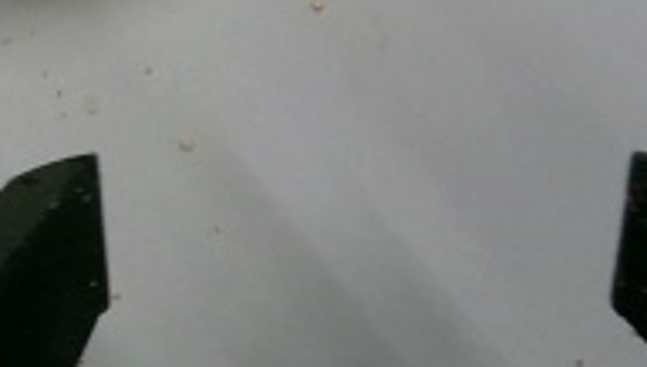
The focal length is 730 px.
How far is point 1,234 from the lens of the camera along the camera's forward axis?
0.244 feet

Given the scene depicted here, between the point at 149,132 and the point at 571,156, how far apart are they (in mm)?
89

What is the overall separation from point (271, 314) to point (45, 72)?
0.219 feet

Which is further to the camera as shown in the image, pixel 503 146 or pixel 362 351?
pixel 503 146

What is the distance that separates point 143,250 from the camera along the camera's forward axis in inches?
5.36

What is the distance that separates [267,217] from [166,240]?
0.065ft

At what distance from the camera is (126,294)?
13.3 centimetres

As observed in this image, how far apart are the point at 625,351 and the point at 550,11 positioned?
78 millimetres

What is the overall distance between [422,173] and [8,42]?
0.09 metres

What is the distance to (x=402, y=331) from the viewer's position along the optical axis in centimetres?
14.0

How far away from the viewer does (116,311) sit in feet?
0.43

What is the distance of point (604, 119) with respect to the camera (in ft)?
0.54

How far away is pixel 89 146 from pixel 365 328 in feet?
0.21

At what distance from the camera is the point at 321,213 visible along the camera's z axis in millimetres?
145

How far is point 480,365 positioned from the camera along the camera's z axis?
0.459 feet

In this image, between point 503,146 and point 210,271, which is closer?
point 210,271

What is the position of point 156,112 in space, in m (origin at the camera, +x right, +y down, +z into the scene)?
(-0.034, -0.014, 0.147)

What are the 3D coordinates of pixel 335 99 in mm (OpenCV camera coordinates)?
(2, -18, 155)

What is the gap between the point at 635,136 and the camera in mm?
164

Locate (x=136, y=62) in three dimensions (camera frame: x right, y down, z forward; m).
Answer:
(-0.039, -0.025, 0.150)
